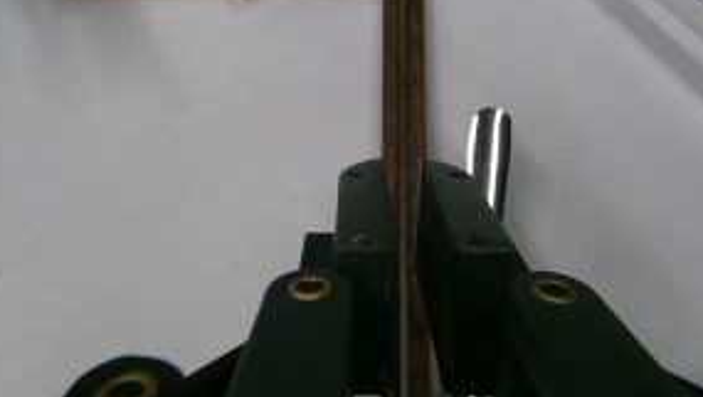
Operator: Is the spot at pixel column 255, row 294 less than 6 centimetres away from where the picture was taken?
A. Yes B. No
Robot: B
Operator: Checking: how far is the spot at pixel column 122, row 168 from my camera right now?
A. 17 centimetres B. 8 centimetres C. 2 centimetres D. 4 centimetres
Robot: A
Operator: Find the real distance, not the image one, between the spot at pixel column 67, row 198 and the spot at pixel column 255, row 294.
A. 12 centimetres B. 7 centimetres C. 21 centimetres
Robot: B
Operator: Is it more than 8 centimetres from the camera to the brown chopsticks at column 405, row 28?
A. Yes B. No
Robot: A
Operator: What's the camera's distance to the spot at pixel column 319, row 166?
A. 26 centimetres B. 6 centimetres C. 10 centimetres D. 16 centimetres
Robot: D
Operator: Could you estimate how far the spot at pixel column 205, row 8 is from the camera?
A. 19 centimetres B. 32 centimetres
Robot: A
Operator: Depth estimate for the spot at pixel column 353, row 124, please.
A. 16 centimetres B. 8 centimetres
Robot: A
